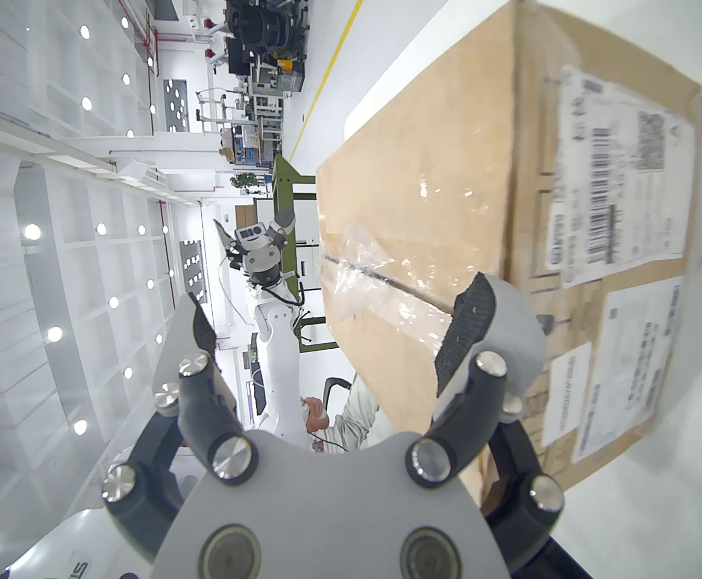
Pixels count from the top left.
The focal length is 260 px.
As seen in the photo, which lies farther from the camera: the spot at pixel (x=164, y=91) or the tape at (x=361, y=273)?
It would be the spot at pixel (x=164, y=91).
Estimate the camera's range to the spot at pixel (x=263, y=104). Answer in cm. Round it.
Roughly 487 centimeters from the viewpoint.
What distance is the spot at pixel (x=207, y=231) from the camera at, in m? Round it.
I'd estimate 6.49 meters.
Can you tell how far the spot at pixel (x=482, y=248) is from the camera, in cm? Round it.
Roughly 10 centimeters from the viewpoint.
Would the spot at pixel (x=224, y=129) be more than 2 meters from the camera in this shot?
Yep.
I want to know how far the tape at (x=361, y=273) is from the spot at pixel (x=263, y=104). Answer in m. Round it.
Best guess: 5.89 meters.
